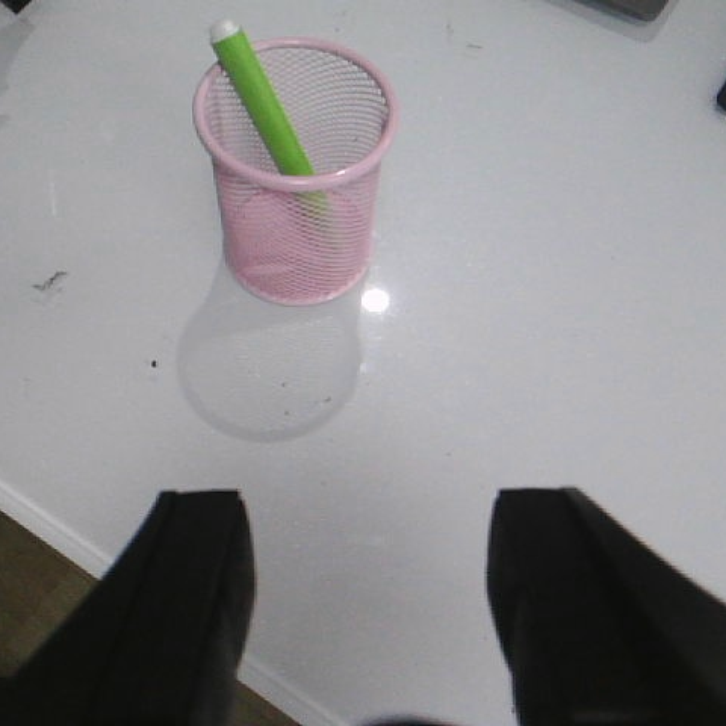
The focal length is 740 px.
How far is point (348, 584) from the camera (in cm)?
32.6
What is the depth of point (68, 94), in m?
0.455
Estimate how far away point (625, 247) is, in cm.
42.5
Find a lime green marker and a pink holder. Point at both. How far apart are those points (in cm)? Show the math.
Lime green marker: pixel (230, 44), depth: about 31.6 cm
Pink holder: pixel (294, 230), depth: about 33.8 cm
Difference in the image plane: about 7.9 cm
Depth difference = 33.8 - 31.6 = 2.2 cm
Distance = sqrt(difference in the image plane^2 + depth difference^2) = sqrt(7.9^2 + 2.2^2) = 8.2 cm
